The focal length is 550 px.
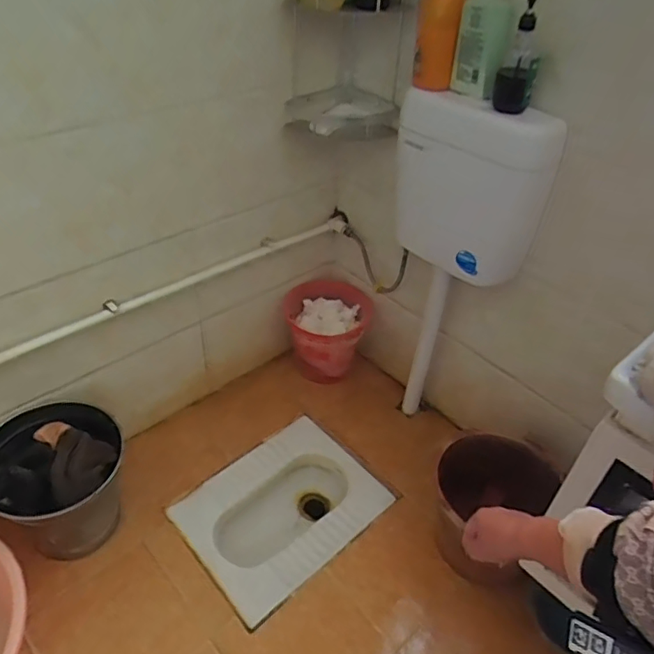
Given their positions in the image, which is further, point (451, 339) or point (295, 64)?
point (451, 339)

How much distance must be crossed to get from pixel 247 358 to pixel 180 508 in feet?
1.619

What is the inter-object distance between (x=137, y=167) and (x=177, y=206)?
14.7 centimetres

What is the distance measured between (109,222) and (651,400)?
3.503ft

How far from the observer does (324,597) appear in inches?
50.53

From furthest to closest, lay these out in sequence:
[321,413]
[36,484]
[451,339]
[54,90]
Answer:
[321,413]
[451,339]
[36,484]
[54,90]

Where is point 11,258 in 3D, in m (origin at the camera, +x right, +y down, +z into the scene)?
(-0.619, -0.135, 1.074)

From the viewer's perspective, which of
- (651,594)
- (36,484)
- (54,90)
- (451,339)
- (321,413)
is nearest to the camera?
(651,594)

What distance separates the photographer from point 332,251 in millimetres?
1698

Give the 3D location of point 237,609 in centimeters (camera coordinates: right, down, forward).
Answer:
(-20.5, 64.6, 125.0)

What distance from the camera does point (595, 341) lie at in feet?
4.230

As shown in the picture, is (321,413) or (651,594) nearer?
(651,594)

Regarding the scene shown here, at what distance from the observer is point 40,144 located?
101.2cm

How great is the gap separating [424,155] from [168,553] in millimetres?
1126

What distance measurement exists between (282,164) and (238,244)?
0.241 metres

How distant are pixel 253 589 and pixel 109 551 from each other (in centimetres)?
36.1

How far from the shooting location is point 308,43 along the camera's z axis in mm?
1257

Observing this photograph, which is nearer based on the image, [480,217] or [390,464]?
[480,217]

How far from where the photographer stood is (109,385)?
1.409 metres

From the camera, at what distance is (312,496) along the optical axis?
5.305 ft

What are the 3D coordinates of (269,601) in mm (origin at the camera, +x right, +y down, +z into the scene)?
(-134, 642, 1279)

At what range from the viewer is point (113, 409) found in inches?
56.64

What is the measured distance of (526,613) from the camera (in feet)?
4.136
